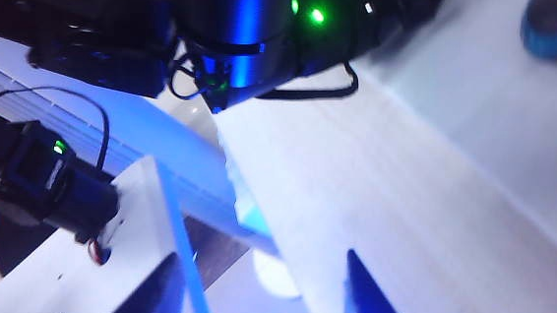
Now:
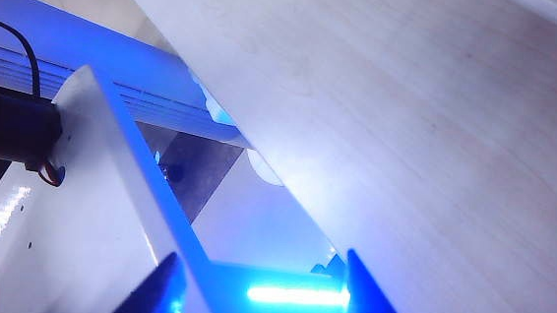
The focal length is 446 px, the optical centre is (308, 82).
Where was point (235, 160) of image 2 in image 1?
[239, 258]
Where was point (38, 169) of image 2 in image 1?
[88, 243]
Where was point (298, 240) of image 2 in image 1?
out of view
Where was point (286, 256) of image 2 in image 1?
out of view
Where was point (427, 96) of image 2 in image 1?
[457, 283]
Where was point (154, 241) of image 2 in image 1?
out of view
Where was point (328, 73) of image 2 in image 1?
[372, 233]
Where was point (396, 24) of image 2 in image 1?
[438, 207]
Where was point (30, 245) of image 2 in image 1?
out of view
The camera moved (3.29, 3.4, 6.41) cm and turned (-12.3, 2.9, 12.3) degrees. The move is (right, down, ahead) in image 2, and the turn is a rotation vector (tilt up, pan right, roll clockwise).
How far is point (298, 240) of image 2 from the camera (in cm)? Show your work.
In image 1: out of view, so can't triangulate
Depth by eye ≈ 115.7 cm
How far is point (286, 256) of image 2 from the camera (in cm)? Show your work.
In image 1: out of view, so can't triangulate
Depth by eye ≈ 116.6 cm
